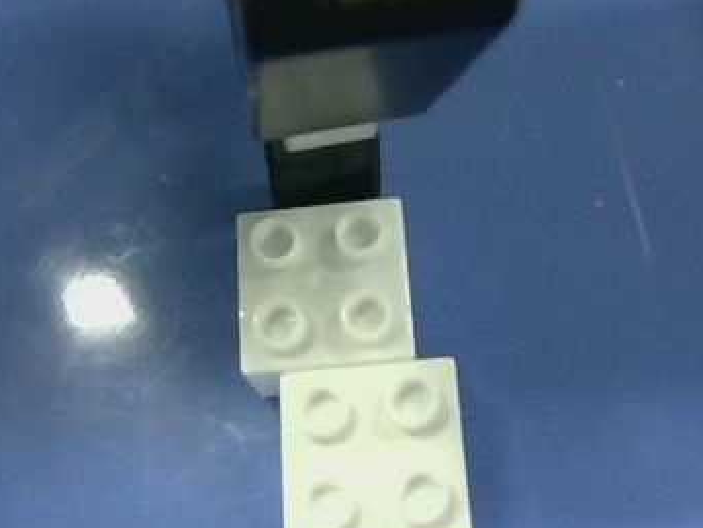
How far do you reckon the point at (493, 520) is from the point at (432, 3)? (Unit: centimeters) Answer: Roughly 11.3 centimeters
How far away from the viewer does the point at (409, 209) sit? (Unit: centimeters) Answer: Roughly 20.0 centimeters
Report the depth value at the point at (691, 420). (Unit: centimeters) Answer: Roughly 18.0 centimeters
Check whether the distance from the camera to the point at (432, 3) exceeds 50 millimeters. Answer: Yes
